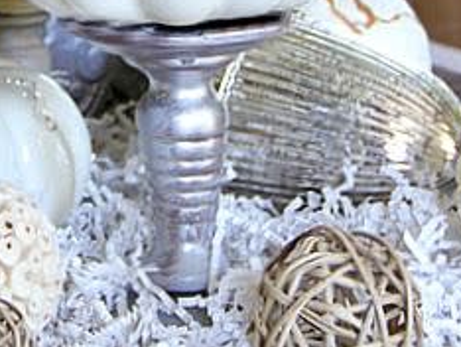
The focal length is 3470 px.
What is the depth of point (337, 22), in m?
1.636
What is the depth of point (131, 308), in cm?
152.1
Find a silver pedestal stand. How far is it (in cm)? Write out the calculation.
Pixel: (182, 131)
Edges: (180, 28), (184, 292)
Apparent size = sqrt((184 - 180)^2 + (292 - 28)^2) = 264 px
Physical size ≈ 11.5 cm
Depth = focal length * physical size / apparent size = 3470 * 11.5 / 264 = 151.2 cm
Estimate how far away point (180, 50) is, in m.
1.467
